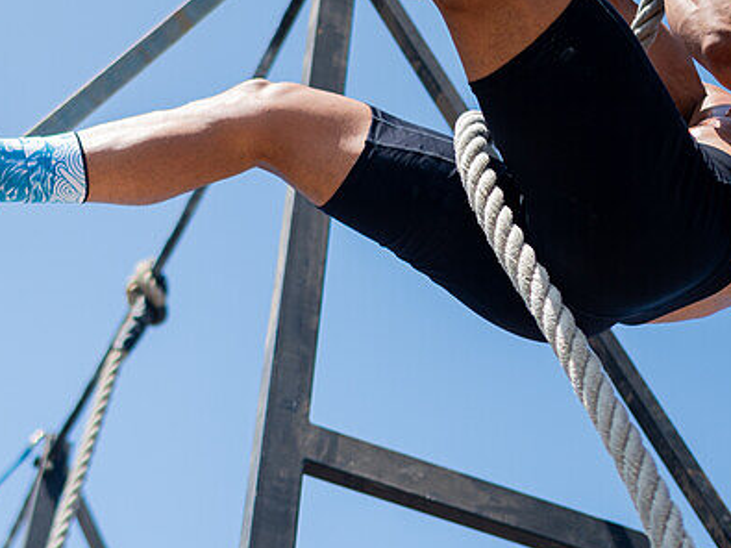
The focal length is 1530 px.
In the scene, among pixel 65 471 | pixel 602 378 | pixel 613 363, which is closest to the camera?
pixel 602 378

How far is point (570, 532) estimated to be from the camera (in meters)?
2.94

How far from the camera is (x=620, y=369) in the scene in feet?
10.8

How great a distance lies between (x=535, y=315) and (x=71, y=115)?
4.07 feet

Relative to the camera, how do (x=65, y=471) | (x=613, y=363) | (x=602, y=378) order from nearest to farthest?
(x=602, y=378) → (x=613, y=363) → (x=65, y=471)

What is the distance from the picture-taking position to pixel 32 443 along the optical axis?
444 centimetres

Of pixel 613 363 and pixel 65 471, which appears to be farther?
pixel 65 471

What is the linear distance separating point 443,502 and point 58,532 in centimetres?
119

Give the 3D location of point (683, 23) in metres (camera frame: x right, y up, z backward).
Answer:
(0.49, 0.39, -2.41)

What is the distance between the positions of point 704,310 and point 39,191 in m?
1.14

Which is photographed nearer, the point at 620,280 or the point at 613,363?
the point at 620,280

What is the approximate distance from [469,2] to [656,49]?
911mm

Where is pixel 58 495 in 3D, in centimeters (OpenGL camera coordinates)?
(-86, -62, -430)

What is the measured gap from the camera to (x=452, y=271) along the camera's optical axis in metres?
2.40

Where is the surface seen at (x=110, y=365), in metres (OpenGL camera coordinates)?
(-0.66, -0.24, -3.93)

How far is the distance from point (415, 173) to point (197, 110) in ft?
1.12

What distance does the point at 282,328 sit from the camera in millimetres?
2801

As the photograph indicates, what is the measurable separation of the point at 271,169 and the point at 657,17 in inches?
29.4

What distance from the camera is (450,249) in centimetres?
237

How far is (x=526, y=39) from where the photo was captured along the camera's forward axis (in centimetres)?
200

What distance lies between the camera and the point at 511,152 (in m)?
2.13

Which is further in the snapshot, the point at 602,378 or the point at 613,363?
the point at 613,363

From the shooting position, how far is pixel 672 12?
246 cm
